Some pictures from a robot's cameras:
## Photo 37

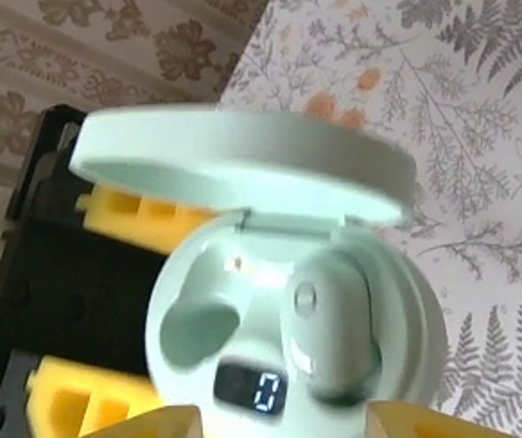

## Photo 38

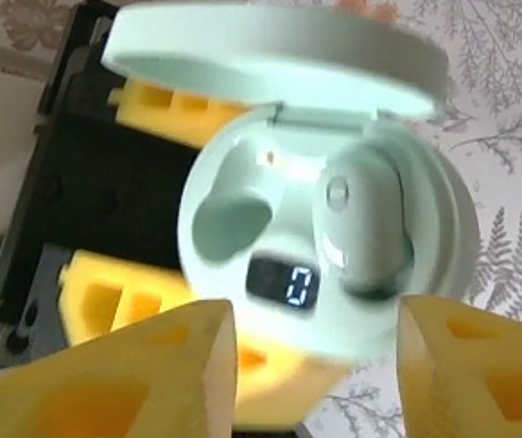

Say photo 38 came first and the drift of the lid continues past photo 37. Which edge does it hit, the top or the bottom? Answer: the bottom
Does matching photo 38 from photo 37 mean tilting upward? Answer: no
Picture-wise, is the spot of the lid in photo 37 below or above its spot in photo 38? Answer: below
